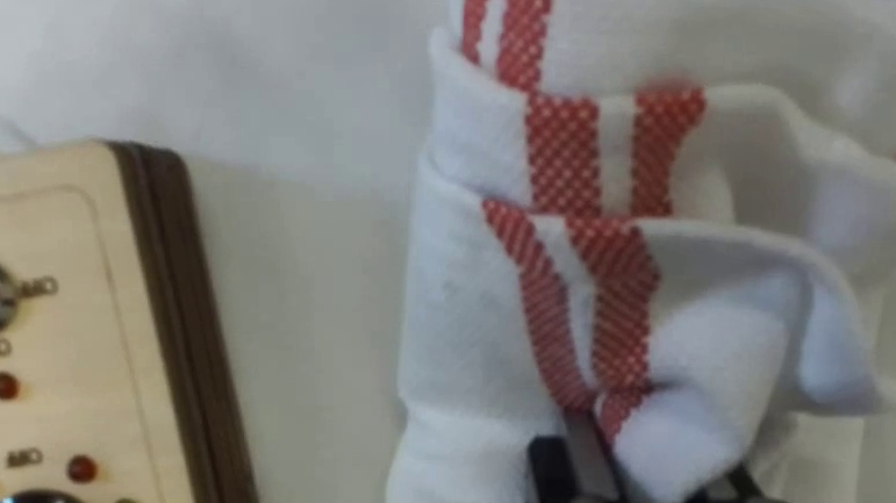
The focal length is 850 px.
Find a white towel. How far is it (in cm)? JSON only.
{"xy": [693, 172], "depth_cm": 13.2}
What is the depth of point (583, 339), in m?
0.14
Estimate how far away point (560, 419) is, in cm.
15.6
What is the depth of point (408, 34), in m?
0.17
